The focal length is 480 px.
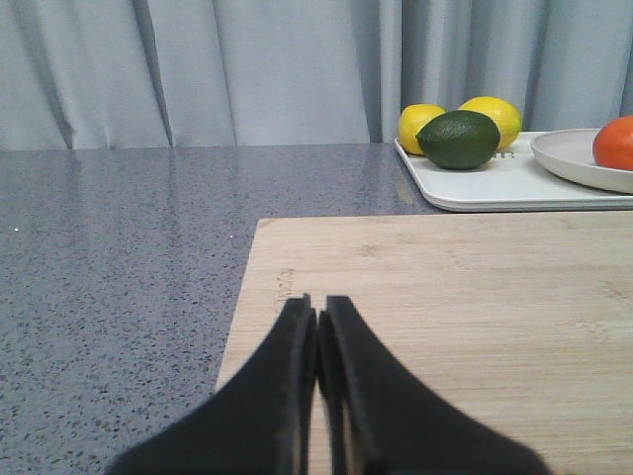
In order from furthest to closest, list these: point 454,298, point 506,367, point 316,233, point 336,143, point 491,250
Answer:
1. point 336,143
2. point 316,233
3. point 491,250
4. point 454,298
5. point 506,367

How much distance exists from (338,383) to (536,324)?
0.193 metres

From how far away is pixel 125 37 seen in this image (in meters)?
0.626

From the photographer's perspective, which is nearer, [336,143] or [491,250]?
[491,250]

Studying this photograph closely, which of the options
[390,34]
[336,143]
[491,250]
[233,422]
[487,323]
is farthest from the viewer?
[336,143]

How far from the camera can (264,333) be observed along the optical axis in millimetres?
243

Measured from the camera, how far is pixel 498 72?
683mm

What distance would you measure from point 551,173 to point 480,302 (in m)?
0.321

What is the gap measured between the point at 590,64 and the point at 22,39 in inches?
29.79

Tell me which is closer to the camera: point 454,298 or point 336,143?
point 454,298

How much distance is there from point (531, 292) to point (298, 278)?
134 mm

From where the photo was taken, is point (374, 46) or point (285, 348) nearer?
point (285, 348)

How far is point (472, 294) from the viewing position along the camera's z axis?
0.275 meters

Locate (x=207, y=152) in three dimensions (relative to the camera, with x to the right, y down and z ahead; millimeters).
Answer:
(-148, -84, 654)

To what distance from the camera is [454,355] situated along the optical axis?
0.225 m

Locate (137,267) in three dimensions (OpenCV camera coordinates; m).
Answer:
(-0.128, 0.037, 0.349)

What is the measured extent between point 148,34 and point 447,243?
502mm

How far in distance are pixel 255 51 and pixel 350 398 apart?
62.6 cm

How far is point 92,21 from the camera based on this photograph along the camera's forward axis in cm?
61.7

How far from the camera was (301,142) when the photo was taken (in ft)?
2.274

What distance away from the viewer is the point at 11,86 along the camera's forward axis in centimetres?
64.8

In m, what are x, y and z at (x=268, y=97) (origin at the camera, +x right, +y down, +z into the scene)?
(-0.067, -0.162, 0.668)

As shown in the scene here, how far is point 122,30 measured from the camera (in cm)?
62.3
